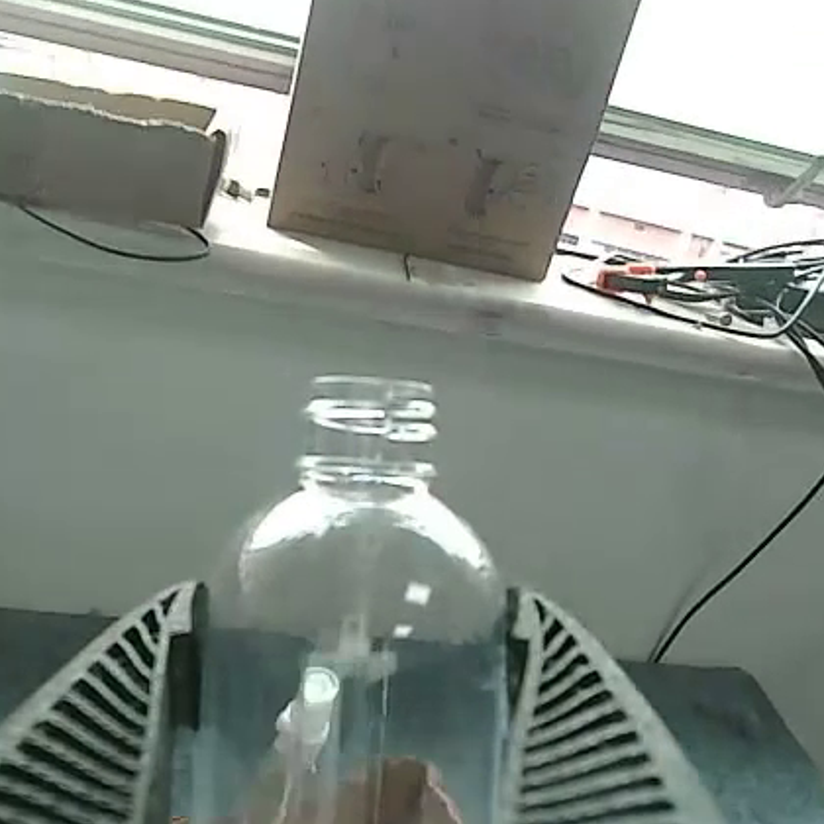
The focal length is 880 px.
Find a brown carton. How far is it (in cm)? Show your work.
Location: (460, 116)
Edge pixels: (299, 69), (597, 130)
Size in pixels = sqrt((597 - 299)^2 + (130 - 69)^2) = 304 px
Actual size ≈ 17.3 cm
Distance = focal length * actual size / size in pixels = 880 * 17.3 / 304 = 50.1 cm
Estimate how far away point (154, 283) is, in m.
0.496
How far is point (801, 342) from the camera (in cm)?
54.3
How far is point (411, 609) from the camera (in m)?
0.118
